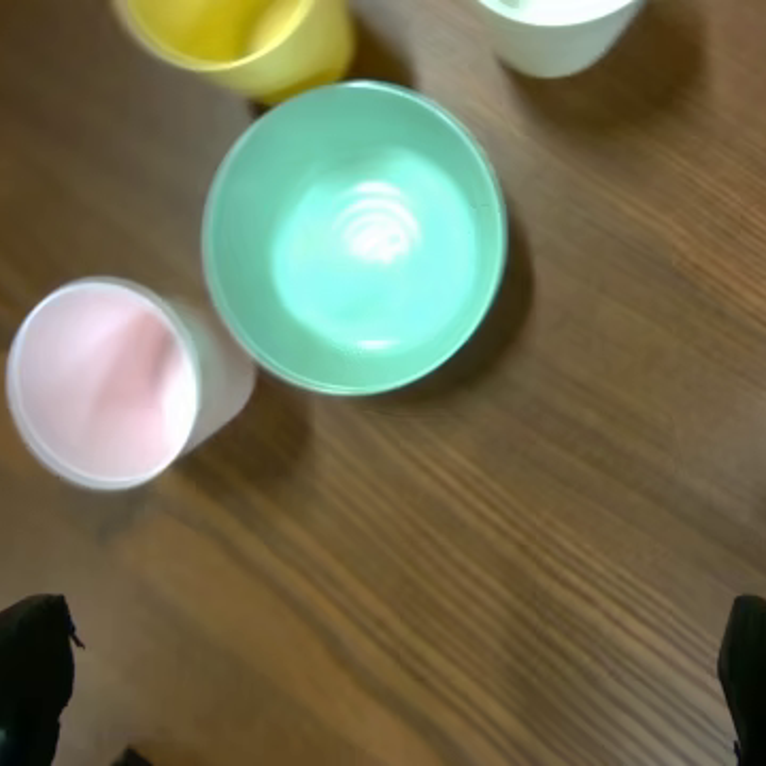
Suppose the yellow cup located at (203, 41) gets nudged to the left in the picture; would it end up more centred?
no
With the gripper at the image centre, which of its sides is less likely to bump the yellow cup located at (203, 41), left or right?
right
